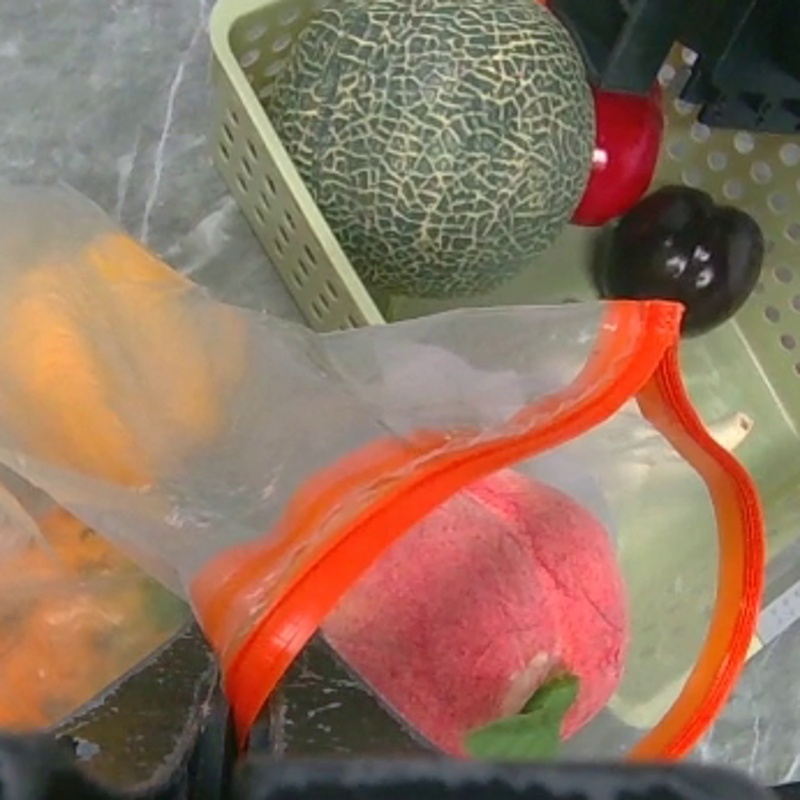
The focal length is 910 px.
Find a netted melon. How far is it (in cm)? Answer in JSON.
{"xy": [433, 114], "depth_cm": 28.7}
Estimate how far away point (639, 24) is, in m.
0.291
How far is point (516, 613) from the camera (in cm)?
17.4
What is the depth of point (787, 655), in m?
0.426
